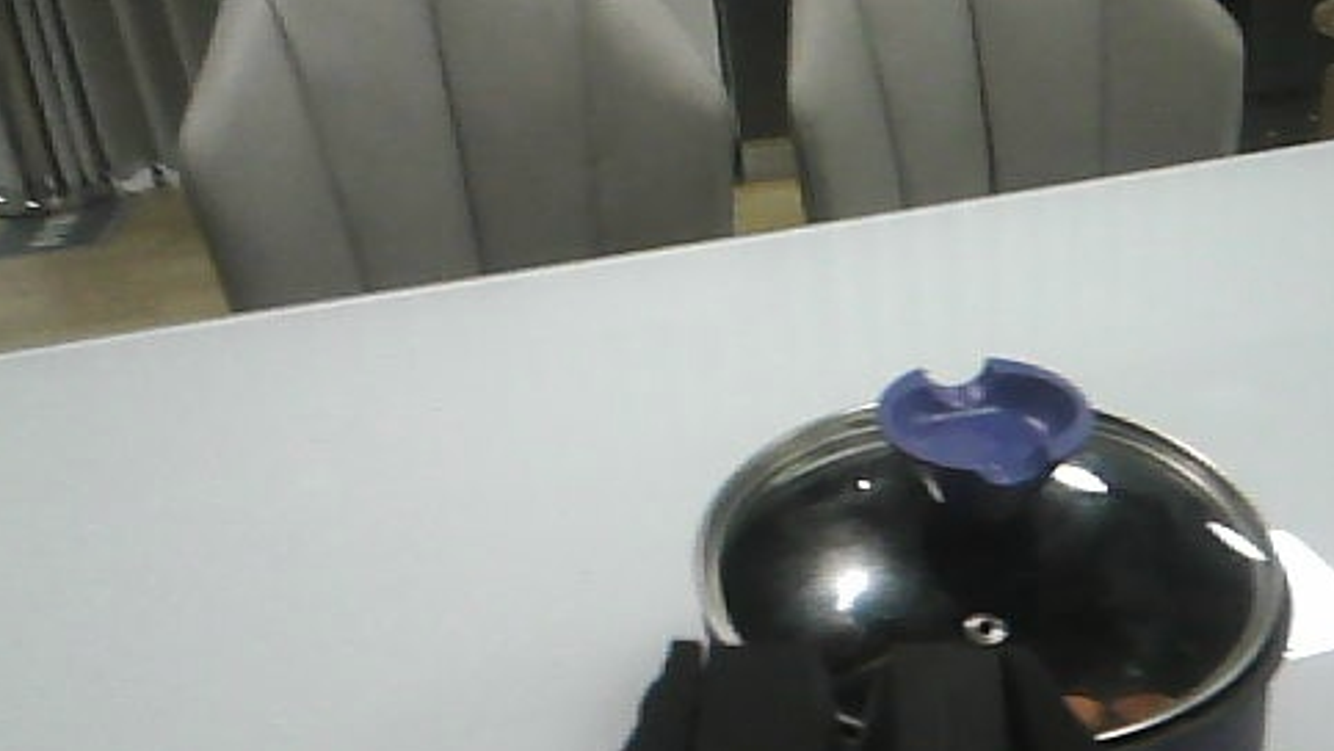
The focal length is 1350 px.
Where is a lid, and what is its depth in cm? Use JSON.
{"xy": [1067, 561], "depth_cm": 37.8}
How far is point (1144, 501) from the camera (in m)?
0.415
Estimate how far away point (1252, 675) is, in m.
0.354
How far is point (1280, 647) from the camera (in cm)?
36.6
